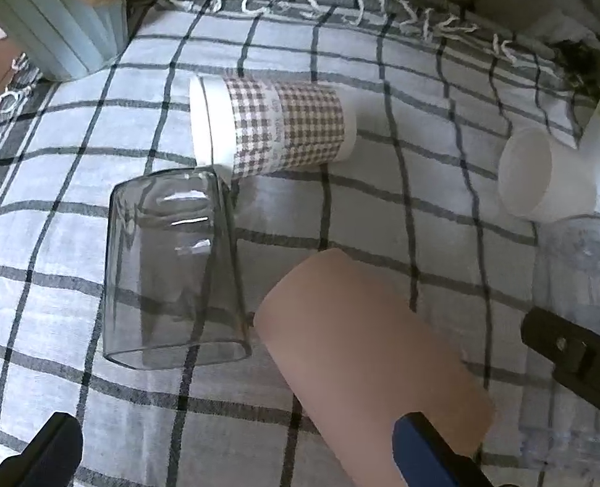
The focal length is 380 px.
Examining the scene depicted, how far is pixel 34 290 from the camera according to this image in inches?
7.68

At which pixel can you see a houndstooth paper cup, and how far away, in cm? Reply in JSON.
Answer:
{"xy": [273, 129], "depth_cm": 20.2}

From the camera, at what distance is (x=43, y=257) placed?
205 mm

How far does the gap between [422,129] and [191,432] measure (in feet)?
0.88

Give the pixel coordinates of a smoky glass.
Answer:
(173, 271)

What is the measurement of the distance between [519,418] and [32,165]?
1.277ft

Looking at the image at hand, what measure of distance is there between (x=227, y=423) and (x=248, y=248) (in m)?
0.10

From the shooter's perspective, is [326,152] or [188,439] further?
[326,152]

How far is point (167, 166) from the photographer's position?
0.800 ft

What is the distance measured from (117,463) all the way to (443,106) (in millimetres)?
355

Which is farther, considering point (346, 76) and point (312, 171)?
point (346, 76)

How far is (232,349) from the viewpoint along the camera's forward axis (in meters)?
0.18

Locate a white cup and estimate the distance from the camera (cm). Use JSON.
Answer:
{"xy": [542, 175], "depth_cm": 21.7}

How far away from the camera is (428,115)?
293 millimetres

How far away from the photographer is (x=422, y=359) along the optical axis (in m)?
0.14

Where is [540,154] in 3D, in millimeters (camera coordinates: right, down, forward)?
(167, -68, 220)

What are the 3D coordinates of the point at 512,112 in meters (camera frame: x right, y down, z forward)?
(0.214, -0.137, 0.320)

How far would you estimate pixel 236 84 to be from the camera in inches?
7.78

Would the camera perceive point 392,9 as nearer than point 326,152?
No

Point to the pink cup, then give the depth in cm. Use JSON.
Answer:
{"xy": [371, 370], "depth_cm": 13.9}

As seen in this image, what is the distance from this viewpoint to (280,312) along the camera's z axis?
0.16 metres
